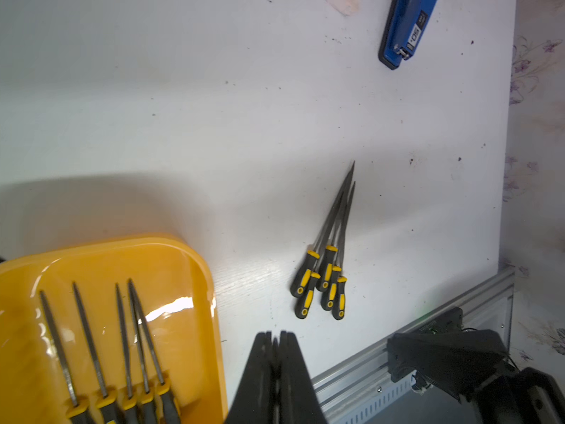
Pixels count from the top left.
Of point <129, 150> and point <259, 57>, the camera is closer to point <129, 150>.
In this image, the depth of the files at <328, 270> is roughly 33.2 cm.
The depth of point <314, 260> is 32.4 cm.
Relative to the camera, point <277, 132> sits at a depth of 28.5 cm.
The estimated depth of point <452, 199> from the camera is 44.8 cm.
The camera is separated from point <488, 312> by 56.4 cm.
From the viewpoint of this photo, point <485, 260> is 53.0 cm away.
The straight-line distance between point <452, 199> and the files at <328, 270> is 29.6 cm.
